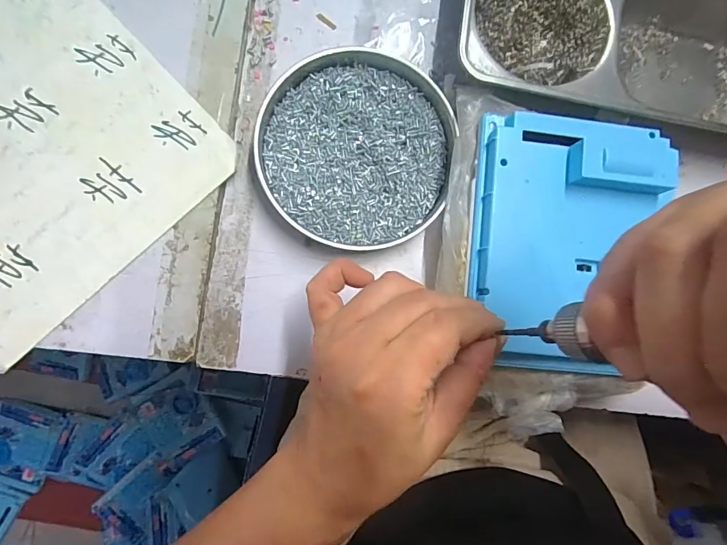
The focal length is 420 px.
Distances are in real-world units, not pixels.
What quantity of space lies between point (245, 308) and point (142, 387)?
68.3 cm

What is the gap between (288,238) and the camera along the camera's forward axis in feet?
0.97

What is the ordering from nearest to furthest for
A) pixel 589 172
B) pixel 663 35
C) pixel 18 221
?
1. pixel 589 172
2. pixel 18 221
3. pixel 663 35

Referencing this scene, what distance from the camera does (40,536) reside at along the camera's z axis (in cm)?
85.2

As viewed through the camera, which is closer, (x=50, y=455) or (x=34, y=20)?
(x=34, y=20)

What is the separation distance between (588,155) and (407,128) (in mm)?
121

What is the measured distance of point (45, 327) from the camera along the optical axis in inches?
10.57

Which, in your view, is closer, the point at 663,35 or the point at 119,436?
the point at 663,35

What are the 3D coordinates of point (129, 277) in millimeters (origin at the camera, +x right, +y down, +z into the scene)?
(-155, 3, 277)

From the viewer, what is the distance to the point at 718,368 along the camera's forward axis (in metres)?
0.09

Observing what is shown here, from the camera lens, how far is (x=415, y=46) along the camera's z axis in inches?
12.21

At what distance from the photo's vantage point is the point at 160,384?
80.2 cm

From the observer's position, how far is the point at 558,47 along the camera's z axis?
0.29 m

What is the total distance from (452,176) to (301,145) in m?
0.11

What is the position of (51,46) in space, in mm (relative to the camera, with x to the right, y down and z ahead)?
(-211, -153, 284)

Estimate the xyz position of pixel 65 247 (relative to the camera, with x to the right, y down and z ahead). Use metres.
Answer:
(-0.195, -0.016, 0.275)

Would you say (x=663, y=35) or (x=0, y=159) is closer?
(x=0, y=159)

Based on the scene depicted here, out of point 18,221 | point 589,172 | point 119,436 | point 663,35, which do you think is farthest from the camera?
point 119,436

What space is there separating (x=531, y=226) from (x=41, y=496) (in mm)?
1085

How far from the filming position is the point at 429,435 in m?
0.19

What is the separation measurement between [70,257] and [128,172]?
0.221 ft

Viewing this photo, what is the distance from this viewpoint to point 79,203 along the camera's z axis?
0.28m

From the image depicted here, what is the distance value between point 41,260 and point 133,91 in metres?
0.13
